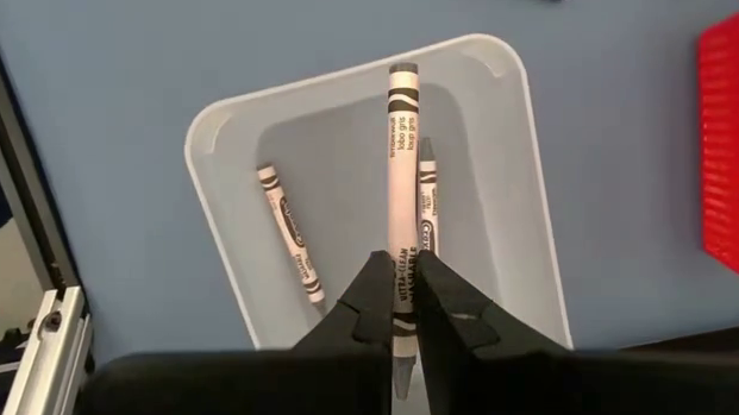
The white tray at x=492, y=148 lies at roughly 209mm from the camera.
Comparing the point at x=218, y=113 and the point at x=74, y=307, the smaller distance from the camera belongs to the point at x=218, y=113.
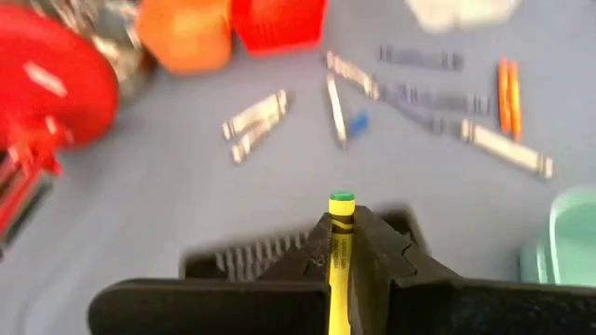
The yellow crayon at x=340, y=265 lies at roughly 92mm from the camera.
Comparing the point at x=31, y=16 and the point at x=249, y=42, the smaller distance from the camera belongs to the point at x=31, y=16.
